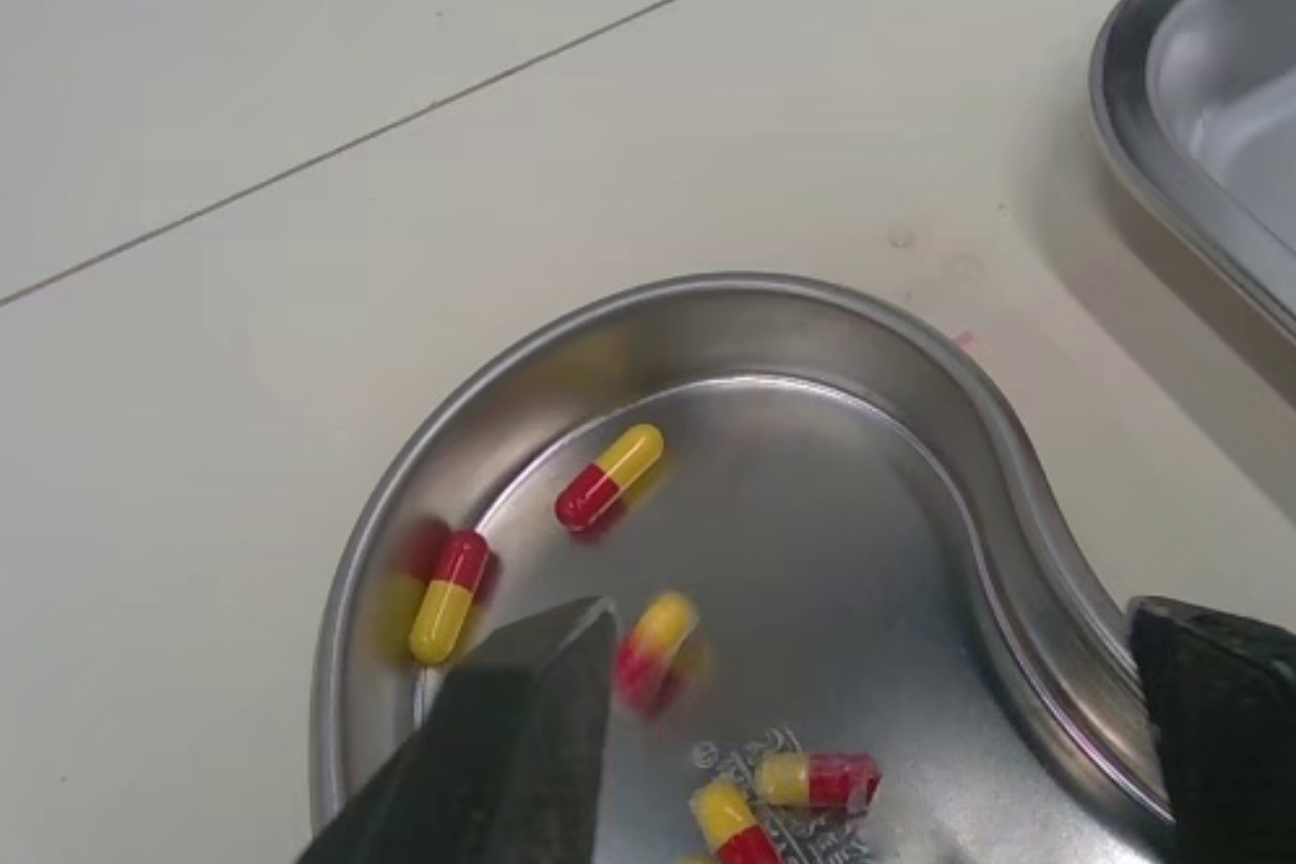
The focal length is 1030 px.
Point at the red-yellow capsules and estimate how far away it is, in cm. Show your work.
Location: (607, 480)
Edges: (564, 525), (657, 431)
Span in the image = √((657 − 564)² + (525 − 431)²) = 132 px
True span ≈ 2.3 cm
Depth = focal length × true span / span in the image = 1030 × 2.3 / 132 = 17.9 cm
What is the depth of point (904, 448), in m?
0.179
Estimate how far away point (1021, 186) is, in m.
0.211
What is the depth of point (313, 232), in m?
0.220
